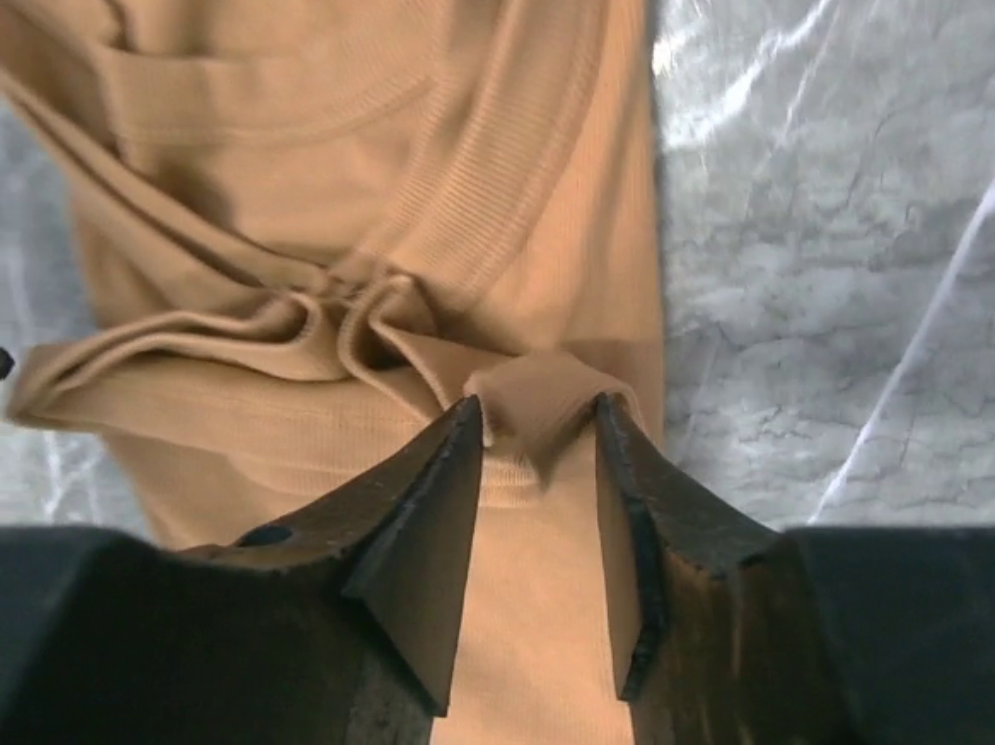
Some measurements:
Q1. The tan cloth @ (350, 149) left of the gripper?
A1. Yes.

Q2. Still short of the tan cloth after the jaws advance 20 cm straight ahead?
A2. No.

